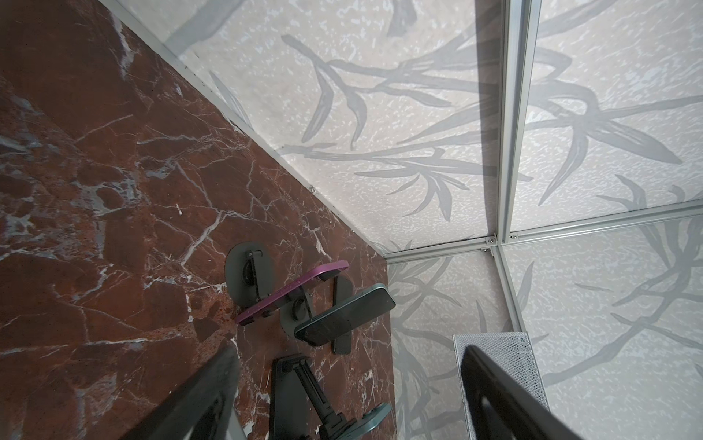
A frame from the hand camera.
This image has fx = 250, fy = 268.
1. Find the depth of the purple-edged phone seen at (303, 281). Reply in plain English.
The estimated depth of the purple-edged phone seen at (303, 281) from the camera is 260 mm.
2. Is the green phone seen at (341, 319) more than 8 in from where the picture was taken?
Yes
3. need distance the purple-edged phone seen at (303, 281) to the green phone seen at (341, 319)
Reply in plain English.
The Euclidean distance from the purple-edged phone seen at (303, 281) to the green phone seen at (341, 319) measures 135 mm.
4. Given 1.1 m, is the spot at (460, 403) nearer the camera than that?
Yes
